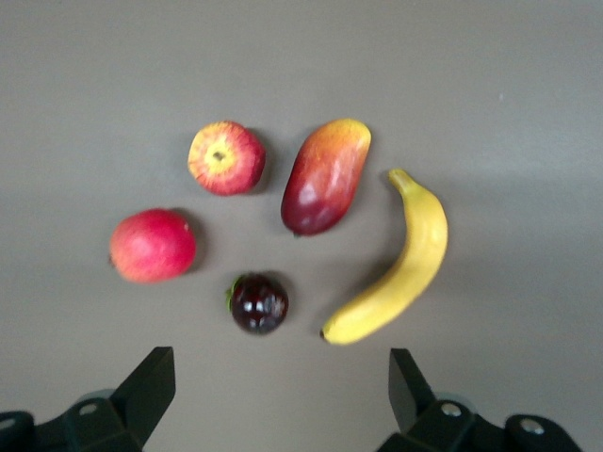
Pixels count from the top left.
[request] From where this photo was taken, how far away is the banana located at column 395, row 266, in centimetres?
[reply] Maybe 36.9 cm.
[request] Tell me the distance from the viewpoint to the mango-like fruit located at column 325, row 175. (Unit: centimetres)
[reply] It's roughly 32.8 cm from the lens.
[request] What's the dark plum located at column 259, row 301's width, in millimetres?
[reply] Looks like 60 mm.
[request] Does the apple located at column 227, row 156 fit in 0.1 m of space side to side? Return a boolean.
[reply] true
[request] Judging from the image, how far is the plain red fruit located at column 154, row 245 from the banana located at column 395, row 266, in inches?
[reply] ~9.3 in
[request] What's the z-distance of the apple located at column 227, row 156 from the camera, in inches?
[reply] About 12.8 in from the camera.
